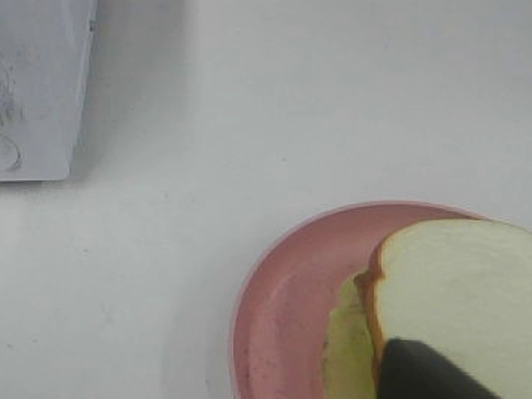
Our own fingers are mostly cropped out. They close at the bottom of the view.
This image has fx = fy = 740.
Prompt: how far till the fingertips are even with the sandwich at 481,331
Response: About 21.3 centimetres along the axis.

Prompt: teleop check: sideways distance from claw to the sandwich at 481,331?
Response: 15.7 centimetres right to line up with the sandwich at 481,331.

